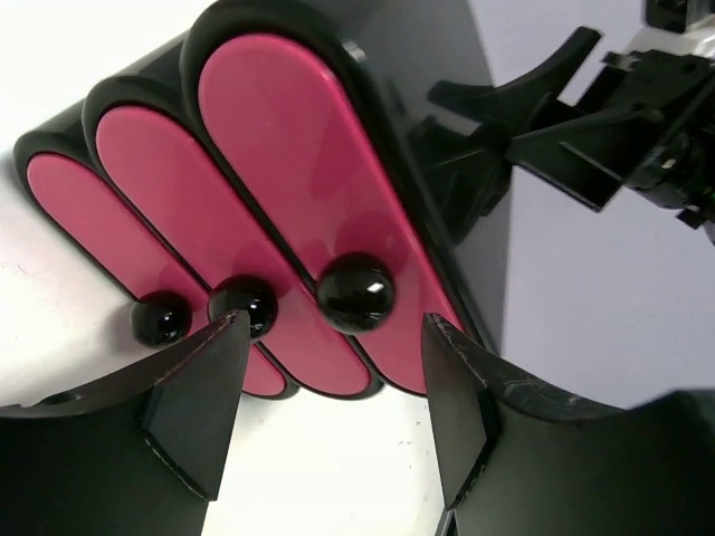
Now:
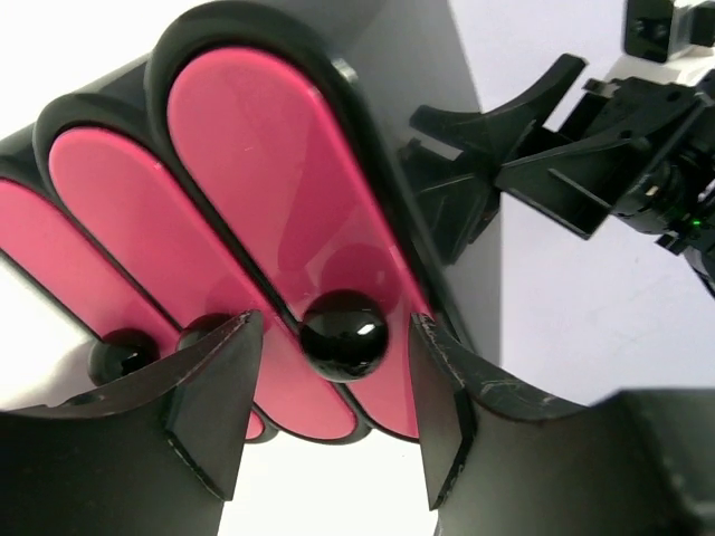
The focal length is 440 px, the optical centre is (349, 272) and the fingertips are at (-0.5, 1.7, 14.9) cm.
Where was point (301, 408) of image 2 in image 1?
[318, 363]
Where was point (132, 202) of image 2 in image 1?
[168, 173]
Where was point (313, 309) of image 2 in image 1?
[328, 270]
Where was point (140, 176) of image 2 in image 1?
[175, 150]
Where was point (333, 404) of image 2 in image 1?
[347, 358]
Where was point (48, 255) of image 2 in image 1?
[93, 222]
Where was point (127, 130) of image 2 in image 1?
[164, 108]
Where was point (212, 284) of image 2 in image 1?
[239, 248]
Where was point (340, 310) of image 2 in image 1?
[352, 271]
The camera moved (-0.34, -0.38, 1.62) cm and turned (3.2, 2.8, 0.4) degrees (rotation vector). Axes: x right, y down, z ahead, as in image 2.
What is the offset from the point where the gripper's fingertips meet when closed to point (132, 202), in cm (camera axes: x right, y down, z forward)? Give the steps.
Same point in image 1: (168, 173)
Lens distortion: small
With the camera's turn undone = (168, 173) rotated by (-3.2, -2.8, -0.4) degrees = (144, 198)
Shift in x = 144 - 132 = 12 px
Pixels from centre = 144 - 349 = -205 px
Depth = (focal length · move right - pixels from centre · move ahead) / shift = (440 · (-0.34) - (-205) · 1.62) / 12 = (-149.6 - (-332.1)) / 12 = 182.5 / 12 = 15.2 cm
Right of the camera = (x - centre x) · depth / focal length = (132 - 349) · 15.2 / 440 = -7.5 cm
Down from the camera = (y - centre y) · depth / focal length = (202 - 272) · 15.2 / 440 = -2.4 cm
Offset = (right, down, depth) - fingertips = (-7.5, -2.4, 15.2) - (-0.5, 1.7, 14.9) = (-7.0, -4.1, 0.3) cm
Would closing now pinch that exact spot? no
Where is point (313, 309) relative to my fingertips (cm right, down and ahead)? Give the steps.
Same point in image 1: (328, 270)
Lens distortion: small
With the camera's turn undone = (328, 270) rotated by (-3.2, -2.8, -0.4) degrees = (306, 295)
Shift in y = 295 - 309 = -14 px
Pixels from centre = 295 - 272 = 23 px
Depth = (focal length · move down - pixels from centre · move ahead) / shift = (440 · (-0.38) - 23 · 1.62) / (-14) = (-167.2 - 37.26) / (-14) = -204.46 / (-14) = 14.6 cm
Right of the camera = (x - centre x) · depth / focal length = (313 - 349) · 14.6 / 440 = -1.2 cm
Down from the camera = (y - centre y) · depth / focal length = (309 - 272) · 14.6 / 440 = 1.2 cm
Offset = (right, down, depth) - fingertips = (-1.2, 1.2, 14.6) - (-0.5, 1.7, 14.9) = (-0.7, -0.5, -0.3) cm
Would closing now pinch that exact spot? yes
